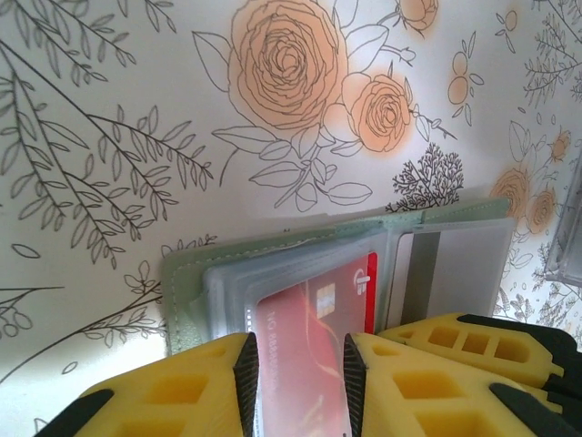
* **distance between pixel (x=46, y=148) and pixel (x=170, y=306) (centimetres):** 5
* **lens-to-pixel (x=466, y=55) distance (centimetres):** 14
* **farther one between pixel (x=500, y=198) and pixel (x=551, y=322):** pixel (x=551, y=322)
* **pixel (x=46, y=148) z distance from camera (centimetres):** 8
* **pixel (x=133, y=27) vs pixel (x=170, y=306) closest:** pixel (x=133, y=27)
* **dist pixel (x=320, y=356) to pixel (x=500, y=198) (centimetres):** 13
* **lens-to-pixel (x=320, y=356) distance (centimetres):** 12
